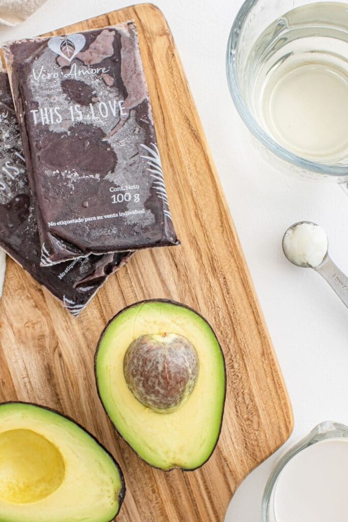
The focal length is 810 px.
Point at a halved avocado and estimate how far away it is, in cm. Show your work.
Location: (162, 383)
Edges: (142, 303), (188, 470)
Span in the image = √((188 - 142)² + (470 - 303)²) = 173 px
Actual span ≈ 9.5 cm
Depth = focal length · actual span / span in the image = 810 · 9.5 / 173 = 44.5 cm
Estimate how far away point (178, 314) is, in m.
0.45
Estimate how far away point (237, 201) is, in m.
0.53
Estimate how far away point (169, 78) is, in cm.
50.3
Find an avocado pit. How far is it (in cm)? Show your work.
Location: (161, 371)
Edges: (156, 334), (166, 412)
Span in the image = √((166 - 156)² + (412 - 334)²) = 79 px
Actual span ≈ 4.2 cm
Depth = focal length · actual span / span in the image = 810 · 4.2 / 79 = 43.1 cm
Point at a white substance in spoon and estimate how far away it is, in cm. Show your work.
Location: (305, 244)
Edges: (283, 240), (327, 248)
Span in the image = √((327 - 283)² + (248 - 240)²) = 45 px
Actual span ≈ 2.8 cm
Depth = focal length · actual span / span in the image = 810 · 2.8 / 45 = 50.4 cm
